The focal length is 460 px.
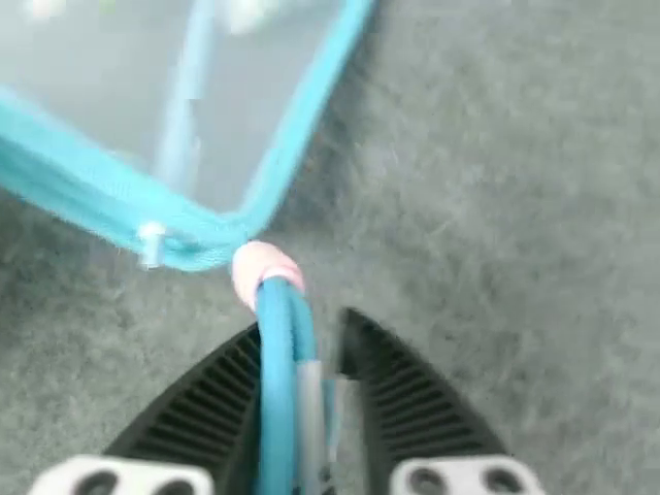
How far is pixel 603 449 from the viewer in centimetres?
27.3

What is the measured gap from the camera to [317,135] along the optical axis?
0.26 m

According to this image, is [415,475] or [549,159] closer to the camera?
[415,475]

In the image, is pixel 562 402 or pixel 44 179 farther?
pixel 562 402

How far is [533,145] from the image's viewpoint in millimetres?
282

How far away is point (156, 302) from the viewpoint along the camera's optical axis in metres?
0.24

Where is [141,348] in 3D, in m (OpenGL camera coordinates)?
(-0.100, -0.050, -0.235)

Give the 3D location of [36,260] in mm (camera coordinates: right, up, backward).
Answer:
(-149, -6, -229)

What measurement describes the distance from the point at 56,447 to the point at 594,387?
0.29 m

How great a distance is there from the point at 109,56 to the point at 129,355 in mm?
154

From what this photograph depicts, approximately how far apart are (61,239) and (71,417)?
87 millimetres

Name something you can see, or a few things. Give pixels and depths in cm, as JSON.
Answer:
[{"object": "blue pen", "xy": [276, 370], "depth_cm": 10.1}]

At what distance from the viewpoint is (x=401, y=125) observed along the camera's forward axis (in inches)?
10.56

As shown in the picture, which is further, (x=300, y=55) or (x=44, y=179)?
(x=300, y=55)

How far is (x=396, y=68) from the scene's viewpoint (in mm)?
271

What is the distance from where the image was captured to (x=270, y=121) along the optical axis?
25.4 centimetres

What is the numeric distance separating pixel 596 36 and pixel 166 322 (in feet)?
1.02

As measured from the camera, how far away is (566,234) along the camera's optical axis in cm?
28.0
